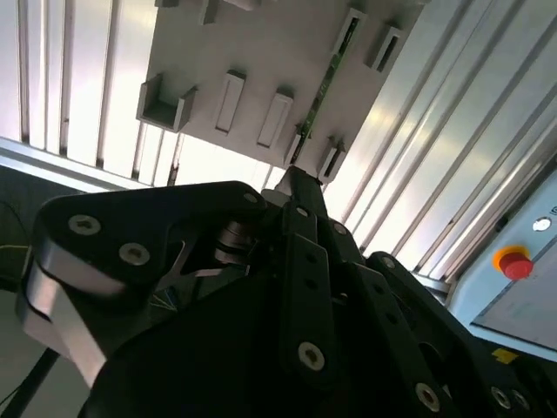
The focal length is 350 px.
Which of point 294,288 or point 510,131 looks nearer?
point 294,288

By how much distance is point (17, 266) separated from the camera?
156.7cm

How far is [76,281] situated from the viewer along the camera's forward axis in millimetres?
70

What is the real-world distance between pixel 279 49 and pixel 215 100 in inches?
3.00

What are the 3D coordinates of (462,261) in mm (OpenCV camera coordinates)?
(230, 69, 424)

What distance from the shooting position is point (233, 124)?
33.9 centimetres

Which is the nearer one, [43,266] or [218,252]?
[43,266]

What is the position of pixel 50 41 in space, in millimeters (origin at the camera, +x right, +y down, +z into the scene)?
(-208, -152, 313)

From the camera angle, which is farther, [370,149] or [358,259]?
[370,149]

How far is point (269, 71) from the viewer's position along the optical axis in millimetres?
312

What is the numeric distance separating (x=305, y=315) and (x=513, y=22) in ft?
1.121

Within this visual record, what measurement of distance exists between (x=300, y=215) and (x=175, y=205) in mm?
45

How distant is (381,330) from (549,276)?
0.429m

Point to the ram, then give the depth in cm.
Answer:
[328, 80], 30.4 cm

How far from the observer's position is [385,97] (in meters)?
0.326

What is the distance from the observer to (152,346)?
0.061 meters

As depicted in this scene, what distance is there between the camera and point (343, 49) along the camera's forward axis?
0.283 metres

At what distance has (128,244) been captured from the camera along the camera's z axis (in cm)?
7.6
